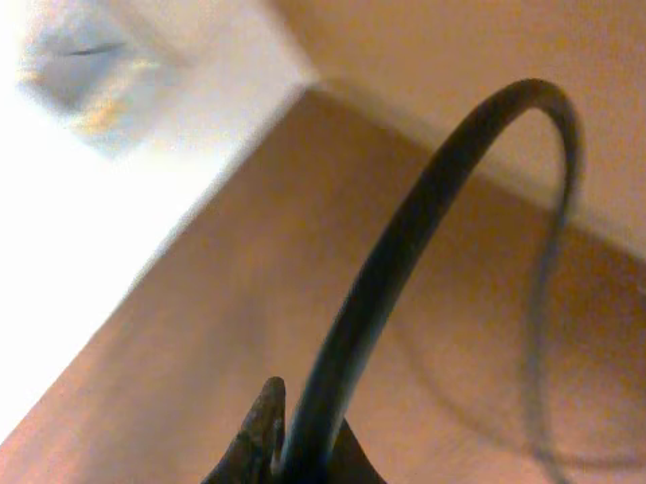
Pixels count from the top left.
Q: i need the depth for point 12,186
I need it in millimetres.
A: 400 mm.
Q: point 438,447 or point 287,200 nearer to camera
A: Point 438,447.
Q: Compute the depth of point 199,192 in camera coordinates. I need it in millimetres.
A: 541 mm.
